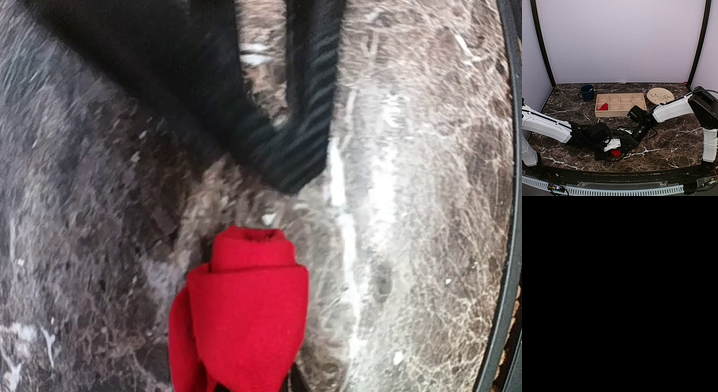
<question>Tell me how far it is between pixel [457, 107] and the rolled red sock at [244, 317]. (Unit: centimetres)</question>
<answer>11.1cm</answer>
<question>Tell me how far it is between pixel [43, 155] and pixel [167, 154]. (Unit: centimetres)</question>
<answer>5.8cm</answer>
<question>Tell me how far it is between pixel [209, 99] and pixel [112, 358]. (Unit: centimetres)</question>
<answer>10.6cm</answer>
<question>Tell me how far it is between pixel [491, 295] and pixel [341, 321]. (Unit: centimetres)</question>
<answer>6.5cm</answer>
